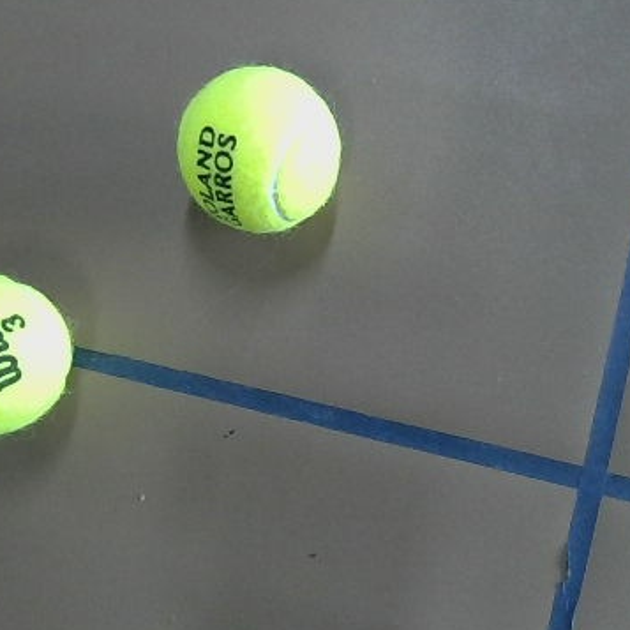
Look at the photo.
(1) How wide do my fingers need to spread to hold the tennis ball at (258, 135)?
Options: 32 mm | 65 mm
Solution: 65 mm
(2) Let me know the depth of the tennis ball at (258, 135).
Options: 88 mm | 312 mm | 165 mm | 590 mm
Solution: 312 mm
